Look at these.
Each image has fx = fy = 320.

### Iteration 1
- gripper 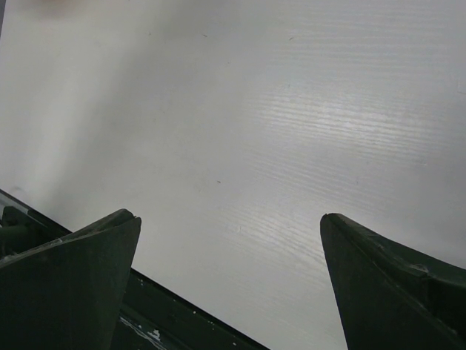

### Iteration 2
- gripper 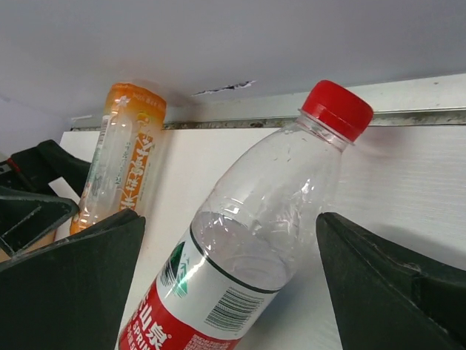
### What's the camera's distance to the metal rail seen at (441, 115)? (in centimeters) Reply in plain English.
The depth is 15.6 cm.

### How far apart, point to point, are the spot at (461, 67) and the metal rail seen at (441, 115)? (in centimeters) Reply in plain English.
About 2.5 cm apart.

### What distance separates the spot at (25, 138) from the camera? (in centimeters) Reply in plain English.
71.2 cm from the camera.

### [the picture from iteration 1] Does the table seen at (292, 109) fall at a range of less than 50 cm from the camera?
Yes.

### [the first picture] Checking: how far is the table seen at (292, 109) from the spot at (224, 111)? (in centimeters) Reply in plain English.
I get 7.8 cm.

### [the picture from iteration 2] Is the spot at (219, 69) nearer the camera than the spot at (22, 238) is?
Yes.

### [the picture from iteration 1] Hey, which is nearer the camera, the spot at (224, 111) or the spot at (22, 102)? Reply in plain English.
The spot at (224, 111), I think.

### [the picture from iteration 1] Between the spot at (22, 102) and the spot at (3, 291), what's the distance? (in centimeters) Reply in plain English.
roughly 62.8 cm

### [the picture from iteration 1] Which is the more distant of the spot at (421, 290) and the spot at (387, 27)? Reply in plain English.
The spot at (387, 27) is farther.

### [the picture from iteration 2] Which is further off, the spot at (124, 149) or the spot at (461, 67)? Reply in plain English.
Farther: the spot at (124, 149)

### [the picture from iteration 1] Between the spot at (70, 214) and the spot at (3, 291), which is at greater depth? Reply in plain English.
The farther one is the spot at (70, 214).

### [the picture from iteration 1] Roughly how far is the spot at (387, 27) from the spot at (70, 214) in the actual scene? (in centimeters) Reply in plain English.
Approximately 47.9 cm.

